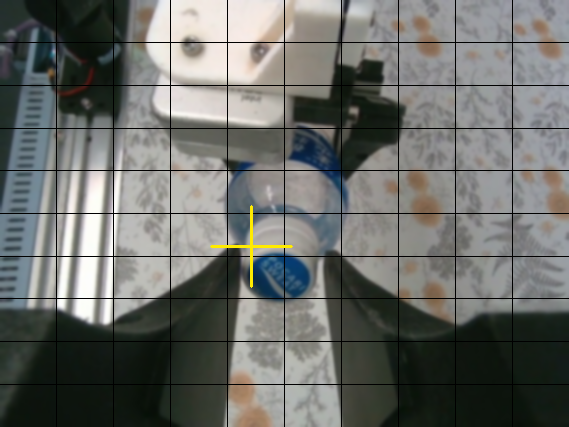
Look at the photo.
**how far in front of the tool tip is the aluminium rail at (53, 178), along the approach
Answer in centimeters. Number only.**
21.4

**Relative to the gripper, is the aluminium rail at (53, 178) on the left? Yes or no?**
yes

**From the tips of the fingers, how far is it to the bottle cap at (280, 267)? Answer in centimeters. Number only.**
1.3

